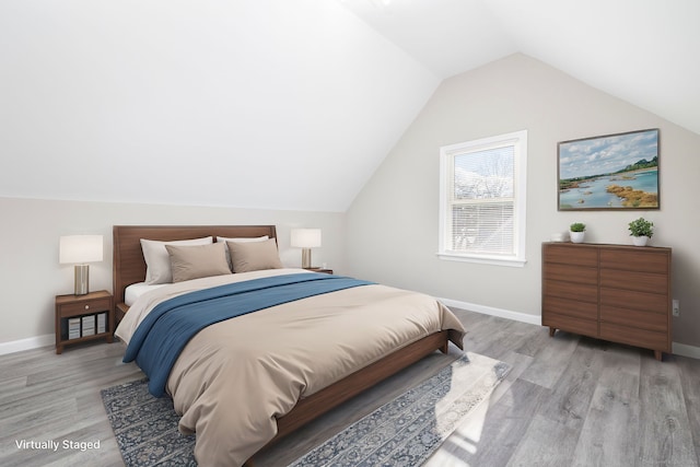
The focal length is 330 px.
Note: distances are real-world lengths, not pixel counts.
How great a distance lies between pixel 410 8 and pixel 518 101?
163 centimetres

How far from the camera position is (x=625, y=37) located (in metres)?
1.95

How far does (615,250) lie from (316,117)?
10.4 ft

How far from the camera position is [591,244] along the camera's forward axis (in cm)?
301

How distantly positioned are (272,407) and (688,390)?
2.70m

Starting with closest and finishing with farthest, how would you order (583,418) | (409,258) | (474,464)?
(474,464) → (583,418) → (409,258)

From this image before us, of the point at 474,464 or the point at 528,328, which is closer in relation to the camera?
the point at 474,464

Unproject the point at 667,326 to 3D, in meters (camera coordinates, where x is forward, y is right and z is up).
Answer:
(2.58, 2.49, -0.73)

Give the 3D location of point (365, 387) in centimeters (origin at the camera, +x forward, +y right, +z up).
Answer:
(206, 10, -97)

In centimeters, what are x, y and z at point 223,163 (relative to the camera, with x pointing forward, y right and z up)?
(367, -141, 78)

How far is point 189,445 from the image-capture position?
1.66 metres

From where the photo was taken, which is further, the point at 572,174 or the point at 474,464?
the point at 572,174

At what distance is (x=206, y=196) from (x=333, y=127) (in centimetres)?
173

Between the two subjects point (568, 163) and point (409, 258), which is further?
point (409, 258)

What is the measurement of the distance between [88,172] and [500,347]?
4.06 m

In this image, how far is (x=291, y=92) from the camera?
3340 mm

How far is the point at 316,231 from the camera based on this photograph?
15.3 ft

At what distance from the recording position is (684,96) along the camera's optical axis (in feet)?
7.25

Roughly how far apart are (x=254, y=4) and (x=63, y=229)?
8.63ft

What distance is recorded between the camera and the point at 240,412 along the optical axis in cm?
140

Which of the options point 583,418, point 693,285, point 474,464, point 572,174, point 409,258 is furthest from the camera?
point 409,258

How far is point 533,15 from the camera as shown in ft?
7.98

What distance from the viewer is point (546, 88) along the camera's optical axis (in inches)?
136
